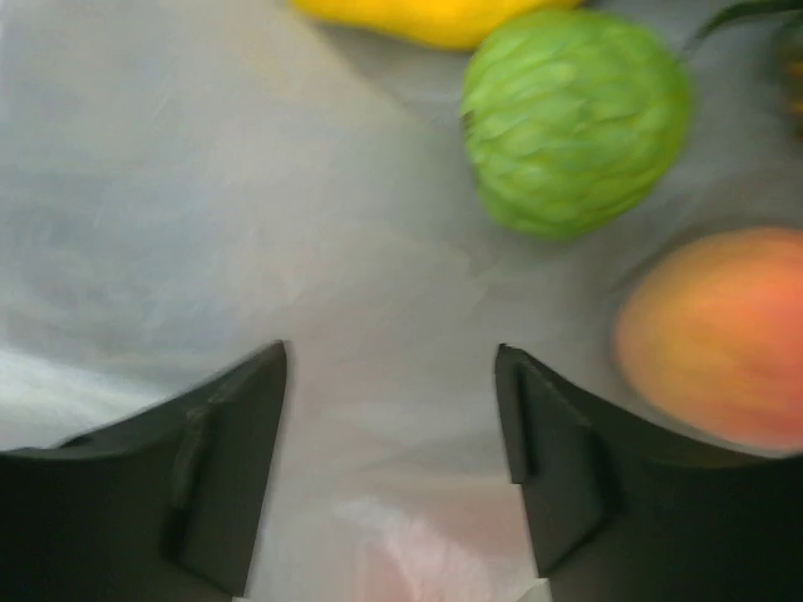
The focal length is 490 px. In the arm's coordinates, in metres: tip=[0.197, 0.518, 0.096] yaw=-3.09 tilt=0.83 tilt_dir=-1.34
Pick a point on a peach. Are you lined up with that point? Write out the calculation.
Peach: at (723, 335)
Where the gripper would land if lowered vertically: (428, 330)
Offset right in the image ~ 0.101 m
Offset up in the image ~ 0.007 m
Image right, in the arm's axes = (cos(yaw), sin(yaw)) = (cos(-3.09), sin(-3.09)) = (-0.999, -0.052)
Image up, in the arm's axes = (-sin(yaw), cos(yaw)) = (0.052, -0.999)
Move = offset right * image right + offset up * image up = 0.101 * (-0.999, -0.052) + 0.007 * (0.052, -0.999) = (-0.101, -0.012) m
Target = tip + move = (0.197, 0.518) + (-0.101, -0.012) = (0.096, 0.506) m
Distance to move = sqrt((-0.101)**2 + (-0.012)**2) = 0.102 m
Lined up (within 0.02 m)? 0.102 >= 0.02, so no
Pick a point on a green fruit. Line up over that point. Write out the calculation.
Green fruit: at (579, 97)
Where the gripper would land if lowered vertically: (428, 330)
Offset right in the image ~ 0.053 m
Offset up in the image ~ 0.077 m
Image right, in the arm's axes = (cos(yaw), sin(yaw)) = (cos(-3.09), sin(-3.09)) = (-0.999, -0.052)
Image up, in the arm's axes = (-sin(yaw), cos(yaw)) = (0.052, -0.999)
Move = offset right * image right + offset up * image up = 0.053 * (-0.999, -0.052) + 0.077 * (0.052, -0.999) = (-0.049, -0.080) m
Target = tip + move = (0.197, 0.518) + (-0.049, -0.080) = (0.148, 0.438) m
Distance to move = sqrt((-0.049)**2 + (-0.080)**2) = 0.094 m
Lined up already (within 0.02 m)? 0.094 >= 0.02, so no
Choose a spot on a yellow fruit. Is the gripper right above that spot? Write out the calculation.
Yellow fruit: at (439, 24)
Where the gripper would land if lowered vertically: (428, 330)
Offset right in the image ~ 0.007 m
Offset up in the image ~ 0.121 m
Image right, in the arm's axes = (cos(yaw), sin(yaw)) = (cos(-3.09), sin(-3.09)) = (-0.999, -0.052)
Image up, in the arm's axes = (-sin(yaw), cos(yaw)) = (0.052, -0.999)
Move = offset right * image right + offset up * image up = 0.007 * (-0.999, -0.052) + 0.121 * (0.052, -0.999) = (-0.001, -0.121) m
Target = tip + move = (0.197, 0.518) + (-0.001, -0.121) = (0.196, 0.397) m
Distance to move = sqrt((-0.001)**2 + (-0.121)**2) = 0.121 m
Lined up (within 0.02 m)? 0.121 >= 0.02, so no
